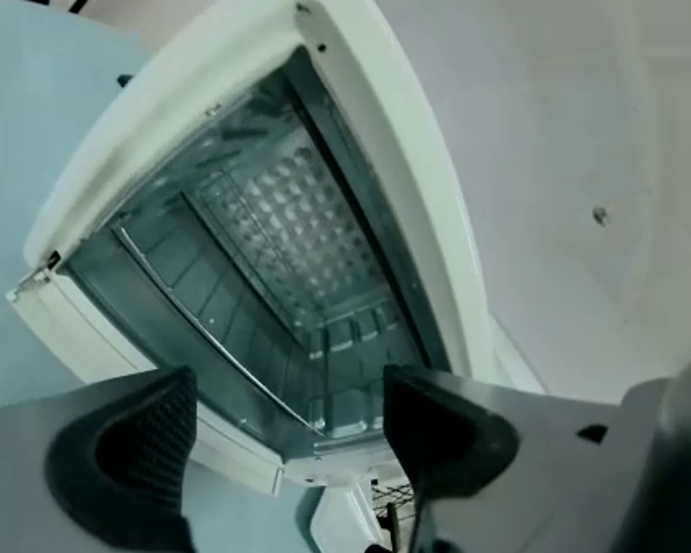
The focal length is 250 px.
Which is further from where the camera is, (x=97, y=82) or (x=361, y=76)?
(x=97, y=82)

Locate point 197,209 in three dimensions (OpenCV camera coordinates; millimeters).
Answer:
(-207, -94, 302)

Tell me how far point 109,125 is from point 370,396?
1.132 feet

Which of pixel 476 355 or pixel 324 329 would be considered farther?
pixel 324 329

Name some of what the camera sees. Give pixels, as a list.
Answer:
- grid-patterned wire rack (224, 332)

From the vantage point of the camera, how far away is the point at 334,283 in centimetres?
42.1

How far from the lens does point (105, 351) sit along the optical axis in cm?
12.7

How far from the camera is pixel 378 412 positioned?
0.282 metres

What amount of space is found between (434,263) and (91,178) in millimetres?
165

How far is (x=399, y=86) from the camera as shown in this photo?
0.239 feet

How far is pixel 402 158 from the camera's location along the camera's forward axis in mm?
88

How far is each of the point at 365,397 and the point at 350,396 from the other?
0.069 ft

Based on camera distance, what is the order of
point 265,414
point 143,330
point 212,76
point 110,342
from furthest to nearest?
point 265,414 > point 143,330 > point 110,342 > point 212,76

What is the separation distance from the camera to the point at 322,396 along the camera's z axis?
33.0cm

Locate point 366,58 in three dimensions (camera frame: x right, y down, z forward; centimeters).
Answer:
(1.1, -7.2, 6.6)

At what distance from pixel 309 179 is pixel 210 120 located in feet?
0.800

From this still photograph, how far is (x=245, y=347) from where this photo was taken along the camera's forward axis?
309mm

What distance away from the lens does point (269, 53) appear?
6.4 cm
